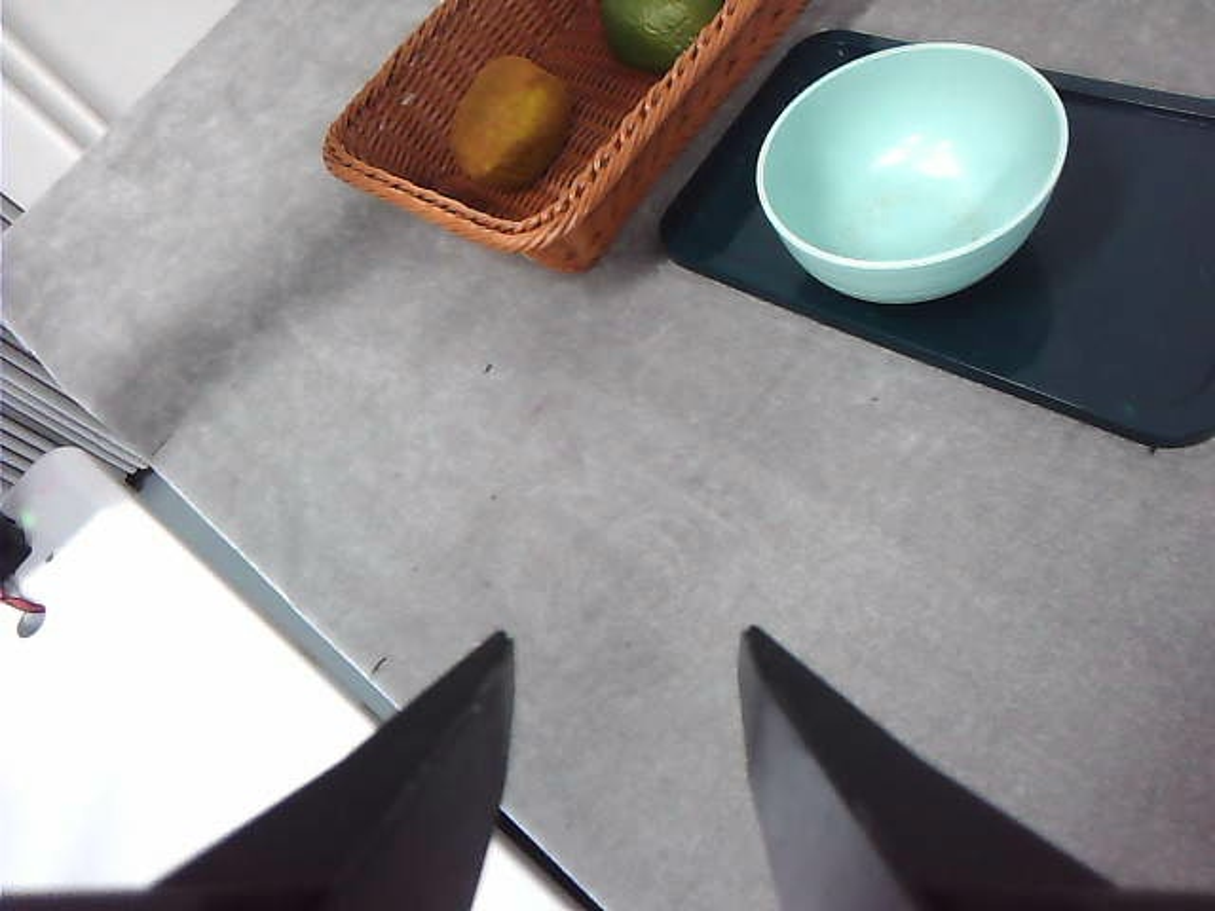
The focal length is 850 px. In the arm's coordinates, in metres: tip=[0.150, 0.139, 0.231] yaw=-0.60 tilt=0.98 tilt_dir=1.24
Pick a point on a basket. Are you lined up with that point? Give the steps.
Basket: pixel (635, 118)
Where the gripper would land if it went straight down: (851, 852)
Gap right in the image: about -0.047 m
Gap up in the image: about 0.311 m
Image right, in the arm's axes = (cos(yaw), sin(yaw)) = (cos(-0.60), sin(-0.60)) = (0.825, -0.565)
Image up, in the arm's axes = (-sin(yaw), cos(yaw)) = (0.565, 0.825)
Move = gap right * image right + gap up * image up = -0.047 * (0.825, -0.565) + 0.311 * (0.565, 0.825) = (0.137, 0.283) m
Goal = tip + move = (0.150, 0.139) + (0.137, 0.283) = (0.287, 0.422) m
Distance to move = sqrt(0.137^2 + 0.283^2) = 0.314 m
Lined up (within 0.02 m)? 0.314 >= 0.02, so no
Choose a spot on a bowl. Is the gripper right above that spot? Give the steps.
Bowl: pixel (908, 171)
Where the gripper would land if it went straight down: (851, 852)
Gap right in the image: about 0.069 m
Gap up in the image: about 0.287 m
Image right, in the arm's axes = (cos(yaw), sin(yaw)) = (cos(-0.60), sin(-0.60)) = (0.825, -0.565)
Image up, in the arm's axes = (-sin(yaw), cos(yaw)) = (0.565, 0.825)
Move = gap right * image right + gap up * image up = 0.069 * (0.825, -0.565) + 0.287 * (0.565, 0.825) = (0.219, 0.198) m
Goal = tip + move = (0.150, 0.139) + (0.219, 0.198) = (0.369, 0.337) m
Distance to move = sqrt(0.219^2 + 0.198^2) = 0.295 m
Lined up (within 0.02 m)? 0.295 >= 0.02, so no
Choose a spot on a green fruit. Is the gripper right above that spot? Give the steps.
Green fruit: pixel (652, 33)
Where the gripper would land if it went straight down: (851, 852)
Gap right in the image: about -0.041 m
Gap up in the image: about 0.393 m
Image right, in the arm's axes = (cos(yaw), sin(yaw)) = (cos(-0.60), sin(-0.60)) = (0.825, -0.565)
Image up, in the arm's axes = (-sin(yaw), cos(yaw)) = (0.565, 0.825)
Move = gap right * image right + gap up * image up = -0.041 * (0.825, -0.565) + 0.393 * (0.565, 0.825) = (0.188, 0.347) m
Goal = tip + move = (0.150, 0.139) + (0.188, 0.347) = (0.338, 0.486) m
Distance to move = sqrt(0.188^2 + 0.347^2) = 0.395 m
Lined up (within 0.02 m)? 0.395 >= 0.02, so no
